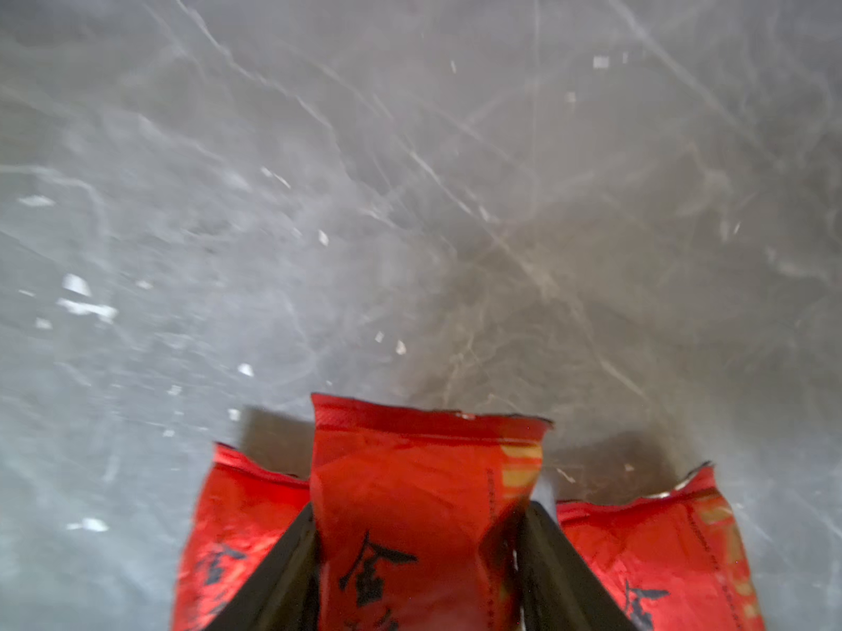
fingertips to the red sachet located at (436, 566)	1.7 centimetres.
